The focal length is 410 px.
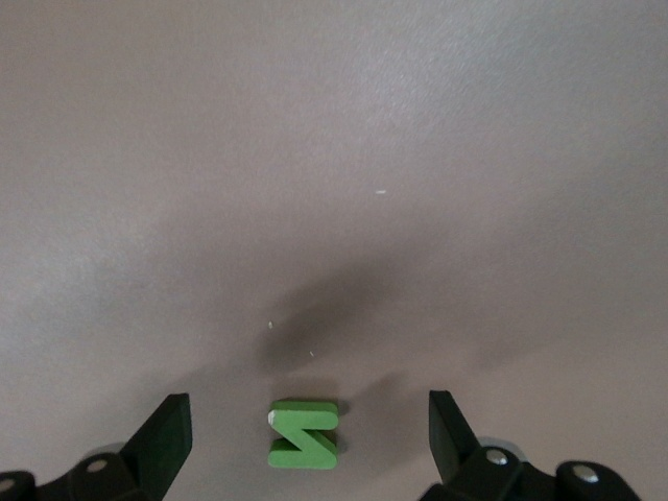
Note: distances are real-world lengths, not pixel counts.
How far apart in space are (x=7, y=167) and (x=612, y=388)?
0.280m

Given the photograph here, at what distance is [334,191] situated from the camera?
0.546ft

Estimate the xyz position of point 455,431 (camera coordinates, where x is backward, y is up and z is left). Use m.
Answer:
(-0.118, -0.053, -0.035)

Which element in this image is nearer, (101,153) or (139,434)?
(139,434)

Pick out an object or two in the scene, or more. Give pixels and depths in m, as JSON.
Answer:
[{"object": "green letter", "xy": [304, 433], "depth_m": 0.179}]

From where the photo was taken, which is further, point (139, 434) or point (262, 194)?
point (262, 194)

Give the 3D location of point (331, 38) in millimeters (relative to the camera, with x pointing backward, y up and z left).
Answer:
(-155, 83, 2)

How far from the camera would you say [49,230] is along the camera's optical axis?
0.558ft

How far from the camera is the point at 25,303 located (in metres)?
0.176

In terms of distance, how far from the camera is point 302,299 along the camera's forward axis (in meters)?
0.175

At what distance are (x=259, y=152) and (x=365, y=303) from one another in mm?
77

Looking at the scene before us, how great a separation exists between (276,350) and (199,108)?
0.350ft

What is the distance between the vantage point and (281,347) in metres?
0.180

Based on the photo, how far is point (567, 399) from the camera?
184 mm

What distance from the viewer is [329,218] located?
16.9cm

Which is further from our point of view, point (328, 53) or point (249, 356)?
point (249, 356)

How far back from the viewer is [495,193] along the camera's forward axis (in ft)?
0.546

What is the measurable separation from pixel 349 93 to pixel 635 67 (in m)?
0.113
